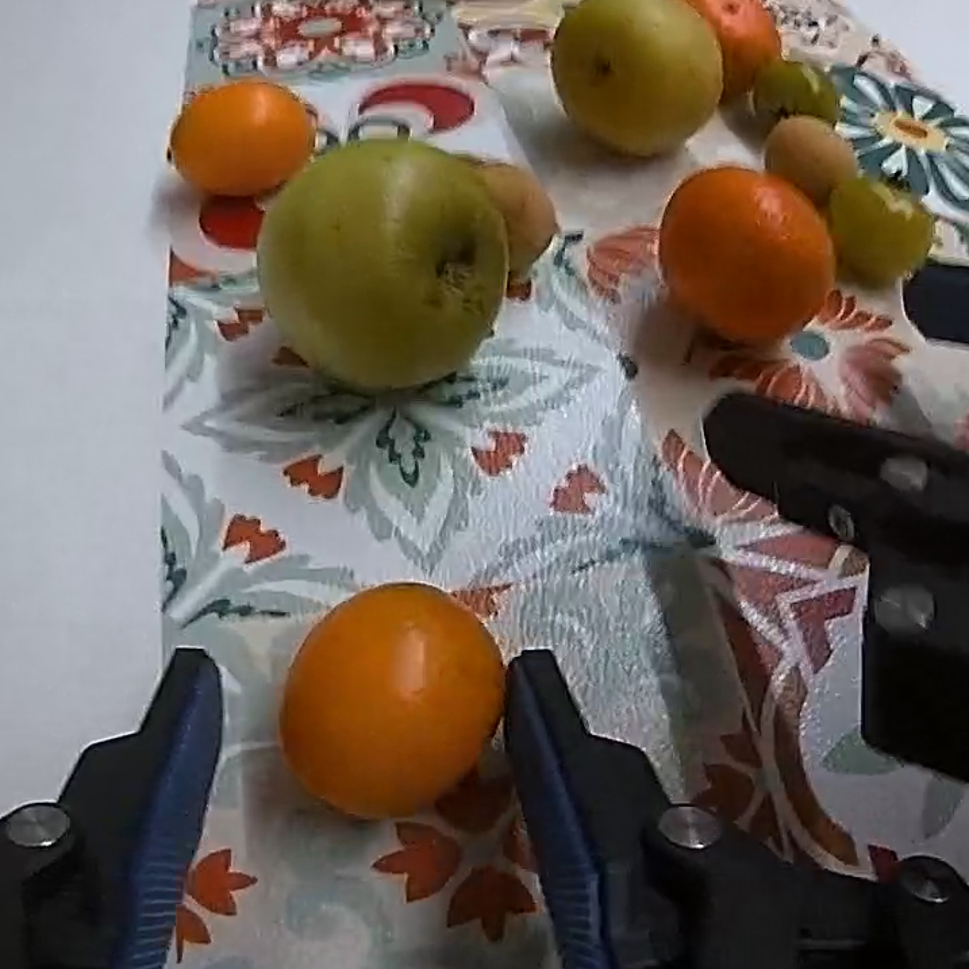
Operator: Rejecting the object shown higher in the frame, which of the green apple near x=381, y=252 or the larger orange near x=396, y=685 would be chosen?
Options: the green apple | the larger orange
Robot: the larger orange
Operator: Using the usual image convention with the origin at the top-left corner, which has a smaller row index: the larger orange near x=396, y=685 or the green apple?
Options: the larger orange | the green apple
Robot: the green apple
